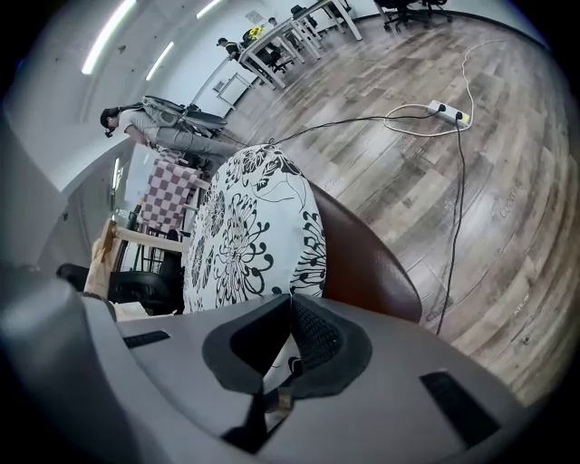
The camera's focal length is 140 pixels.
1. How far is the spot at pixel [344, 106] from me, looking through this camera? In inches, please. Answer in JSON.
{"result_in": 27.1}
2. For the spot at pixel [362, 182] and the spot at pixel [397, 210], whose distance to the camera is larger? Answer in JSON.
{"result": "spot at pixel [362, 182]"}
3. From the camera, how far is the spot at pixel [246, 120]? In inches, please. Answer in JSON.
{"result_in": 78.8}
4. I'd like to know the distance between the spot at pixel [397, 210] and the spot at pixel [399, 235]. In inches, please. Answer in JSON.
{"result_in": 3.6}
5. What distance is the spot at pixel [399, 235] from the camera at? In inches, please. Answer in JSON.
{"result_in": 16.2}
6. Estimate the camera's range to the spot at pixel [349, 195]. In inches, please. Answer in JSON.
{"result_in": 22.3}
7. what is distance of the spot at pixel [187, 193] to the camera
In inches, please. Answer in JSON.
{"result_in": 39.4}
